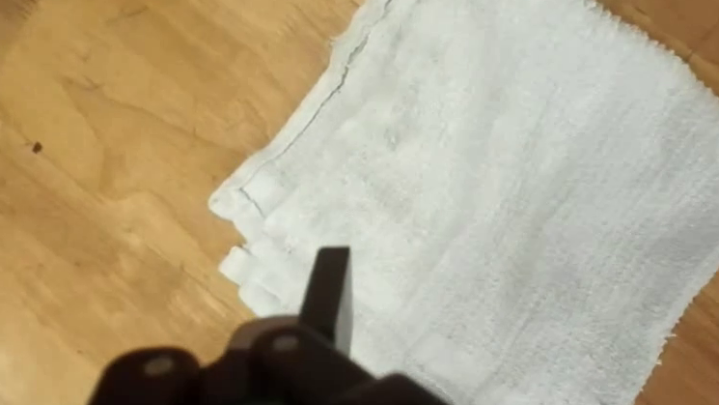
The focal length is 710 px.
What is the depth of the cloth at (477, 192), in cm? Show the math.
Physical span: about 19.1 cm
Edges: (321, 77), (669, 333)
Apparent span = sqrt((669 - 321)^2 + (333 - 77)^2) = 432 px
Depth = focal length * physical span / apparent span = 710 * 19.1 / 432 = 31.4 cm
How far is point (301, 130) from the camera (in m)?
0.332
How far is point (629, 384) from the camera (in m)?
0.313
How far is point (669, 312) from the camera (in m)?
0.305
